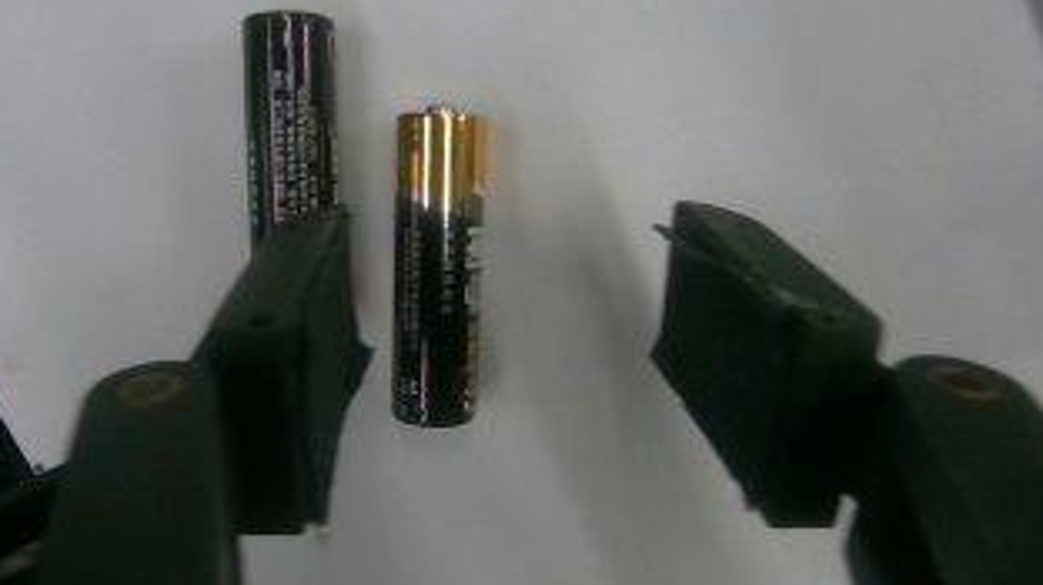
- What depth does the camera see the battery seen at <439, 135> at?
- 10.9 cm
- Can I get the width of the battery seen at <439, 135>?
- 1.3 cm
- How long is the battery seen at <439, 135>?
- 4.9 cm
